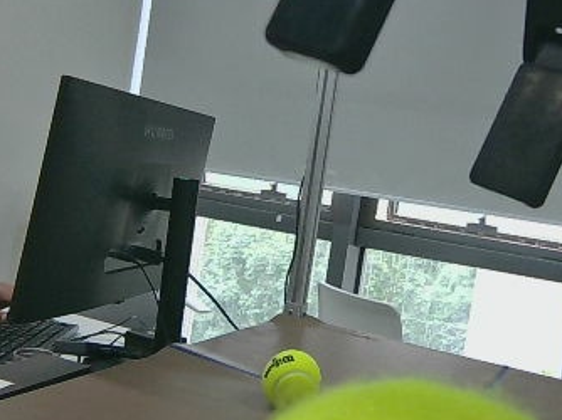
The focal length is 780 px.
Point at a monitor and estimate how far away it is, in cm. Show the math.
Location: (125, 155)
Edge pixels: (97, 305), (131, 95)
Size in the image = √((131 - 97)² + (305 - 95)²) = 213 px
Physical size ≈ 30.9 cm
Depth = focal length × physical size / size in the image = 780 × 30.9 / 213 = 113.2 cm
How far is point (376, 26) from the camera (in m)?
0.143
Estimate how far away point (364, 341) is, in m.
1.291
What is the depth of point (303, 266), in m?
1.384
